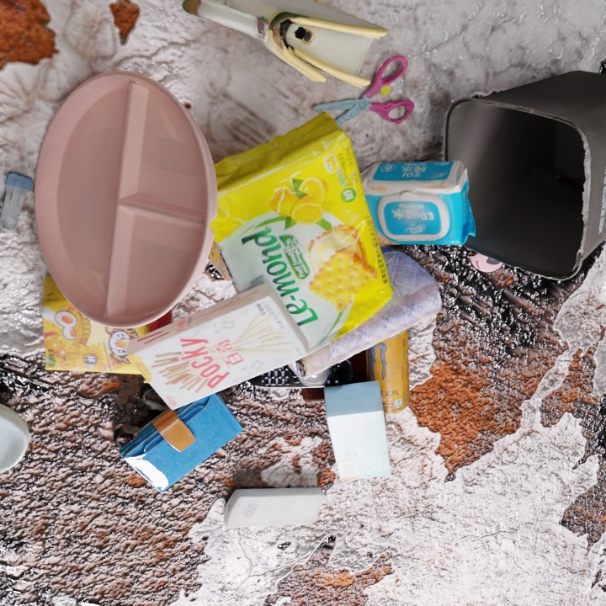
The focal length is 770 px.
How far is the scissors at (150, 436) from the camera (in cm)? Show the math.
Edge pixels: (125, 458), (231, 412)
Physical size across the view: about 14.5 cm
Size in pixels = sqrt((231 - 125)^2 + (458 - 412)^2) = 116 px
Depth = focal length * physical size / size in pixels = 770 * 14.5 / 116 = 96.2 cm
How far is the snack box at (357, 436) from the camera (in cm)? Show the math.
Edge pixels: (351, 383), (363, 479)
Physical size across the view: about 13.2 cm
Size in pixels = sqrt((363 - 351)^2 + (479 - 383)^2) = 97 px
Depth = focal length * physical size / size in pixels = 770 * 13.2 / 97 = 104.8 cm
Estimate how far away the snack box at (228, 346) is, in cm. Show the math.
Edge pixels: (146, 379), (291, 316)
Physical size across the view: about 15.5 cm
Size in pixels = sqrt((291 - 146)^2 + (379 - 316)^2) = 158 px
Depth = focal length * physical size / size in pixels = 770 * 15.5 / 158 = 75.5 cm
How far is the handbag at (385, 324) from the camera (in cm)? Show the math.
Edge pixels: (404, 253), (309, 376)
Physical size across the view: about 18.7 cm
Size in pixels = sqrt((404 - 309)^2 + (376 - 253)^2) = 155 px
Depth = focal length * physical size / size in pixels = 770 * 18.7 / 155 = 92.9 cm
